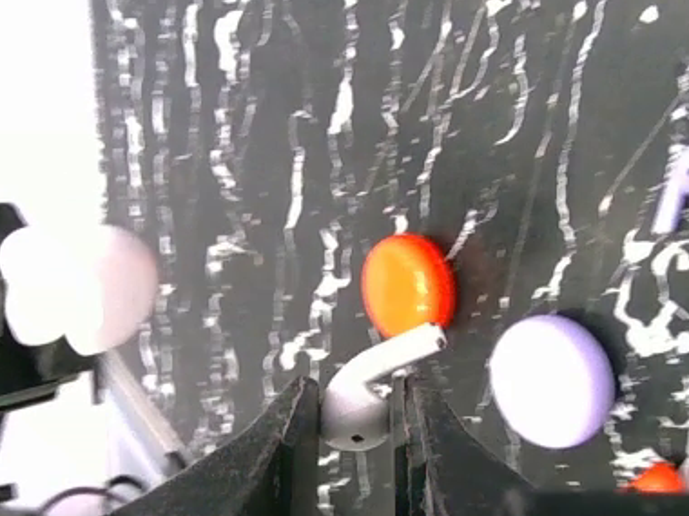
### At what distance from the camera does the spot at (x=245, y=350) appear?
49.4 cm

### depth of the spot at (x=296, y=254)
41.7 cm

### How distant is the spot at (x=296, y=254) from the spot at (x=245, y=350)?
10.9 cm

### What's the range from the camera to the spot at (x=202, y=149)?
50.0 cm

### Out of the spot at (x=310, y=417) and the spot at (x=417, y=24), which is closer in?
the spot at (x=310, y=417)

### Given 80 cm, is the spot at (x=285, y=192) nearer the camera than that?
yes

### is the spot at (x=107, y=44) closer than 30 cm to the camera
no

